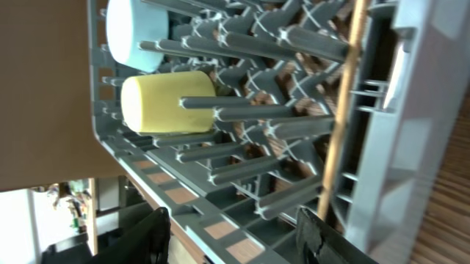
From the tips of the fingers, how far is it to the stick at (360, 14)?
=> About 14.8cm from the stick at (360, 14).
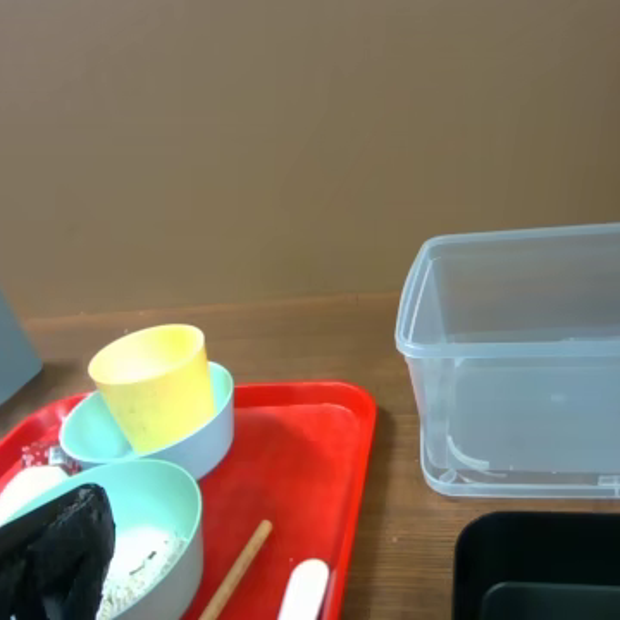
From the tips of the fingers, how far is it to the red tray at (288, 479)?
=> About 29.6cm from the red tray at (288, 479).
